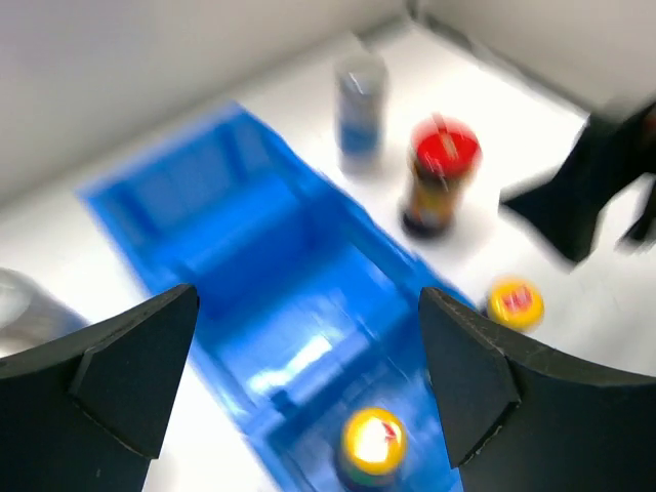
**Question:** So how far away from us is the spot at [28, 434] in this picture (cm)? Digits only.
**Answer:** 6.8

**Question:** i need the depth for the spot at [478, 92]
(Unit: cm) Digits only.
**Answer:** 64.5

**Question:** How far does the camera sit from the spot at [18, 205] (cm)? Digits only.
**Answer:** 57.1

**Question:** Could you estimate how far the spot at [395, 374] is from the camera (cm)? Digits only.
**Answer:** 41.5

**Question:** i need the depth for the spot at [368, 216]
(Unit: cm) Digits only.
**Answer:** 45.8

